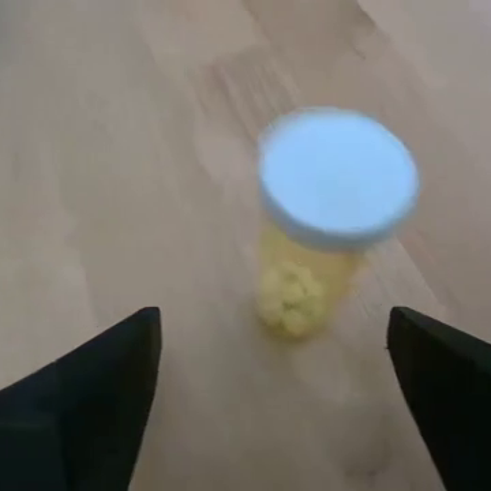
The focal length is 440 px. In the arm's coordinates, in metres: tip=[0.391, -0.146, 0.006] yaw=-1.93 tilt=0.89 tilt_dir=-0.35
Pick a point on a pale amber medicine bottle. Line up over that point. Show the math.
Pale amber medicine bottle: pixel (340, 184)
Where the gripper would land: (274, 322)
Offset right in the image ~ 0.008 m
Offset up in the image ~ 0.005 m
Image right, in the arm's axes = (cos(yaw), sin(yaw)) = (cos(-1.93), sin(-1.93)) = (-0.352, -0.936)
Image up, in the arm's axes = (-sin(yaw), cos(yaw)) = (0.936, -0.352)
Move = offset right * image right + offset up * image up = 0.008 * (-0.352, -0.936) + 0.005 * (0.936, -0.352) = (0.002, -0.009) m
Goal = tip + move = (0.391, -0.146) + (0.002, -0.009) = (0.393, -0.155) m
Distance to move = sqrt(0.002**2 + (-0.009)**2) = 0.009 m
Lined up to begin with (within 0.02 m)? 0.009 < 0.02, so yes
